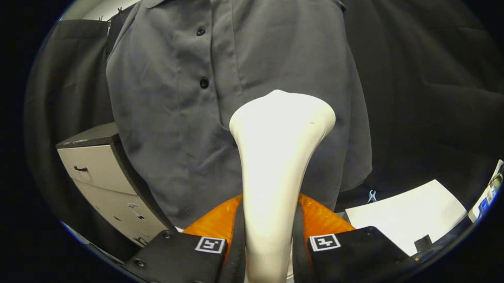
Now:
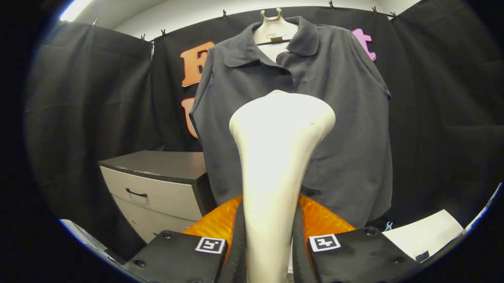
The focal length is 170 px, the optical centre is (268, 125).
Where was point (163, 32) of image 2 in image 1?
[119, 9]
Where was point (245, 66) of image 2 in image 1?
[164, 3]
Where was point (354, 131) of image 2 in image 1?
[291, 50]
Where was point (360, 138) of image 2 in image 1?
[302, 59]
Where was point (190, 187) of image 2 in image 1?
[109, 148]
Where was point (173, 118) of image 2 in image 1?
hidden
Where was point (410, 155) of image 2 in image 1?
[384, 116]
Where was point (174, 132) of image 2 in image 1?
hidden
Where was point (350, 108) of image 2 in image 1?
[284, 23]
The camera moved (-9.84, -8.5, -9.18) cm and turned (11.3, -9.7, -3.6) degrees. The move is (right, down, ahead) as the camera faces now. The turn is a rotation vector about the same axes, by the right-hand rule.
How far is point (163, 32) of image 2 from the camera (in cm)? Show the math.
Match in image 1: (119, 9)
Lens distortion: too large to triangulate
Depth by eye ≈ 108.2 cm
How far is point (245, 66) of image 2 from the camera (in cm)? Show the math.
Match in image 1: (164, 3)
Lens distortion: too large to triangulate
Depth by eye ≈ 36.7 cm
